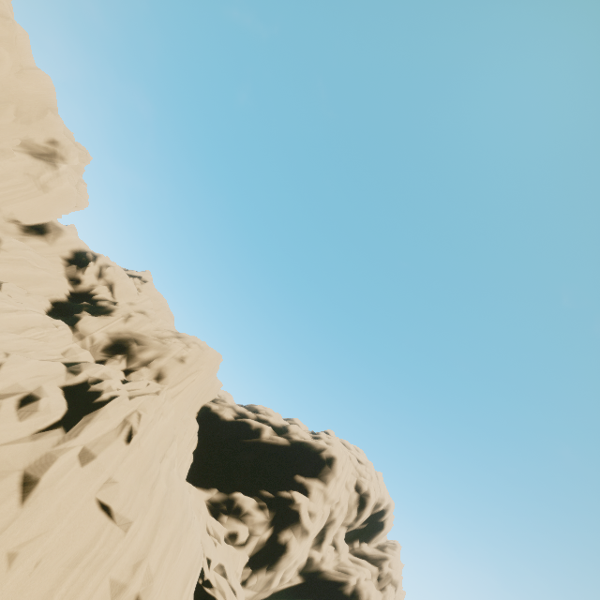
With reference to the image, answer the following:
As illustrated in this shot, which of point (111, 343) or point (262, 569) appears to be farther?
point (262, 569)

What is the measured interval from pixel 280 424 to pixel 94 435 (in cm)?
2279

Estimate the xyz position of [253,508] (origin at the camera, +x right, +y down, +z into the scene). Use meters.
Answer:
(-3.79, 17.04, 24.50)

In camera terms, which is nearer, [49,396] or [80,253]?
[49,396]

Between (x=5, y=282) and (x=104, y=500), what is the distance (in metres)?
16.3

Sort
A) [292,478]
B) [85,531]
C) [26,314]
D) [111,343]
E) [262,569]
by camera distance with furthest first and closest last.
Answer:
[292,478]
[262,569]
[111,343]
[26,314]
[85,531]

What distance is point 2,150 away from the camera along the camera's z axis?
74.2ft

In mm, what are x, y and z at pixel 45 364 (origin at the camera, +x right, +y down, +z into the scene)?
(-13144, 3316, 15492)

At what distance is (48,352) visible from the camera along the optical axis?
1716cm

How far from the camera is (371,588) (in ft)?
98.2

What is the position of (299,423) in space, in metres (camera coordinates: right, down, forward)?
(-0.06, 15.73, 38.28)

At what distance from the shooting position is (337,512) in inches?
1200

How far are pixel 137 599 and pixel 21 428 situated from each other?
7.94 metres

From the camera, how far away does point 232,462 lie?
2817 centimetres

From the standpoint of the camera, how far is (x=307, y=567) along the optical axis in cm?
2861

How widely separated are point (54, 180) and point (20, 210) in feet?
13.9

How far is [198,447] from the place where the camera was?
28.1 m

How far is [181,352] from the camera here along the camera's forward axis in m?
24.3

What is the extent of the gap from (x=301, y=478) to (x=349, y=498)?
7.88 metres

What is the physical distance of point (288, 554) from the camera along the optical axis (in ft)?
81.4

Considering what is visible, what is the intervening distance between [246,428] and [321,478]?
29.2ft

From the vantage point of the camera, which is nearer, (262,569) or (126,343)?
(126,343)

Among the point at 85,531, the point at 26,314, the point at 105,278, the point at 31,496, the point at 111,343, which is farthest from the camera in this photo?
the point at 105,278
